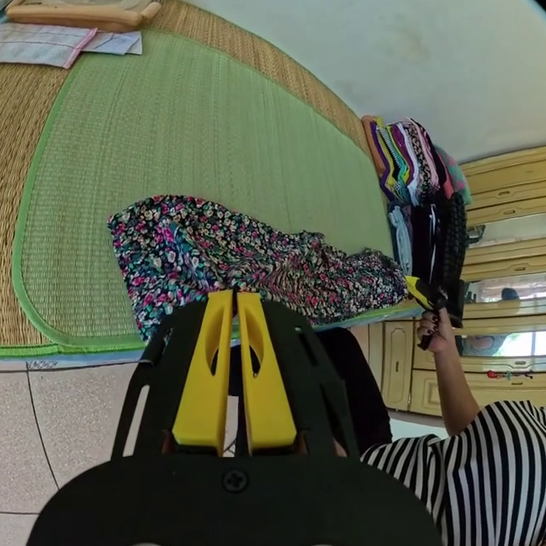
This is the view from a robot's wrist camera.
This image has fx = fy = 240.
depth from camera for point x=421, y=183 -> roughly 1.154m
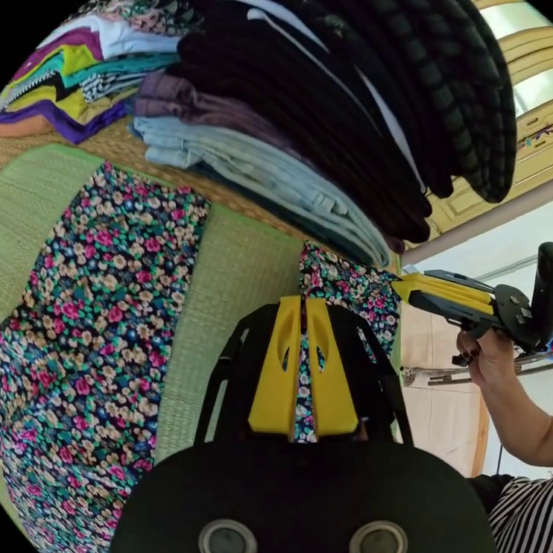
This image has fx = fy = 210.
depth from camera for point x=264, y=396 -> roughly 0.067m
